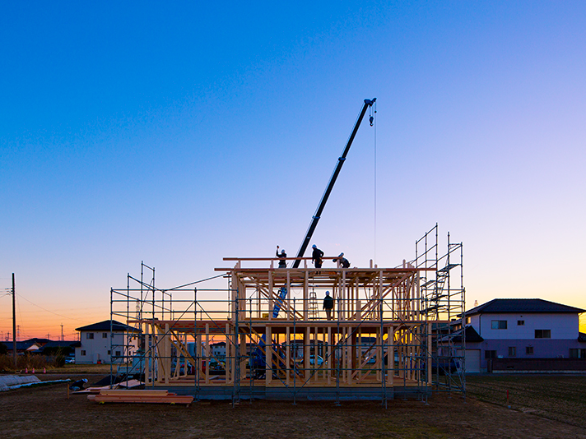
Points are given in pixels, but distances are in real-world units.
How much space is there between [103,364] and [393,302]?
49671 millimetres

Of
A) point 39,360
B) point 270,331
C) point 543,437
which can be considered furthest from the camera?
point 39,360

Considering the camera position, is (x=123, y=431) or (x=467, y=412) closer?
(x=123, y=431)

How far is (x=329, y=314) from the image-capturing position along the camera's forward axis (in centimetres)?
2393

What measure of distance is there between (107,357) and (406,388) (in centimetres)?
5504

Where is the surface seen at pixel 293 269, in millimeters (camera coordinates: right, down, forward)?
(19, 2096, 22390)

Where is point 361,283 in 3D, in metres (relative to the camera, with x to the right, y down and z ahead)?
(3.35, 3.12, 26.01)

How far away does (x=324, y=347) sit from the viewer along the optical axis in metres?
23.0

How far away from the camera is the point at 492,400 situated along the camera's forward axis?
22046 millimetres

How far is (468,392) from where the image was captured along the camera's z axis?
2572 centimetres

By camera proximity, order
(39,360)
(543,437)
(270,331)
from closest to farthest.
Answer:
(543,437)
(270,331)
(39,360)

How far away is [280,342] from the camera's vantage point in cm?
2772

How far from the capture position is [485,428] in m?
15.3

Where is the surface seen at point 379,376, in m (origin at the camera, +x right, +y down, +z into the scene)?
(3.97, 7.25, 24.68)

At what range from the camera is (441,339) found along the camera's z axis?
77.2 feet

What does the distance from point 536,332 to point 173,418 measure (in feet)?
129

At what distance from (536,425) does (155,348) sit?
14.6 meters

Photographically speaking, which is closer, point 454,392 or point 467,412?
point 467,412

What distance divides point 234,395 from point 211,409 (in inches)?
78.4

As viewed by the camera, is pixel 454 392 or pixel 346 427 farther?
pixel 454 392

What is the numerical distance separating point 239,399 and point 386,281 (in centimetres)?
884

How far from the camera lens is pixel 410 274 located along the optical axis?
76.3 feet

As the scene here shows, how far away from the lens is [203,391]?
21675mm
